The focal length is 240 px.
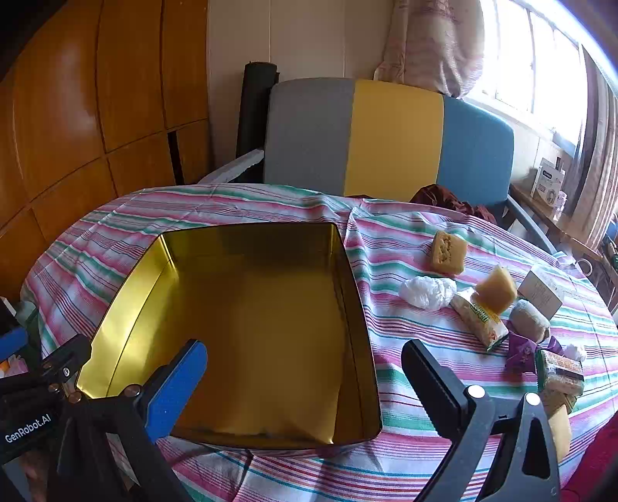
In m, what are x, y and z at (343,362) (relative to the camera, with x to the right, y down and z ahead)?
(0.041, 0.094, 0.226)

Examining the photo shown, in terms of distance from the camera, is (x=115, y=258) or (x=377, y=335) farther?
(x=115, y=258)

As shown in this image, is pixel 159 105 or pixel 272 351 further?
pixel 159 105

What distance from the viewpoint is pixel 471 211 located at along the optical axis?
0.56 meters

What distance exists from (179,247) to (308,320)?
0.768 feet

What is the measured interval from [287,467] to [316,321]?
0.530 feet

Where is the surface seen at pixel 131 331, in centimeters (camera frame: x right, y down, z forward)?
(-21.9, 7.8, 23.8)

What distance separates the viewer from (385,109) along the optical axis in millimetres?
741

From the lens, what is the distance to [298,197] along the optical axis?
504mm

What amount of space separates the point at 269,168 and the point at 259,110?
1.024 ft

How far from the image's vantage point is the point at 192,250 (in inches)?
13.62

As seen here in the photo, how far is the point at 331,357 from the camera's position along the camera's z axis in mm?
231

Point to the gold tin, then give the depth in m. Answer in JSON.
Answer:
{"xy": [127, 294], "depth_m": 0.239}

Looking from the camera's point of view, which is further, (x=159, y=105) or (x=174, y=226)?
(x=159, y=105)

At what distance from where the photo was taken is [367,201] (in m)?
0.57

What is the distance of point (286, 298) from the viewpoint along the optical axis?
29.2cm

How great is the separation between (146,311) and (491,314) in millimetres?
456

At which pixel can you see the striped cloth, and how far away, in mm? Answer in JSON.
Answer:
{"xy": [247, 201], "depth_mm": 503}

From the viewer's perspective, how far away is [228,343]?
0.791ft
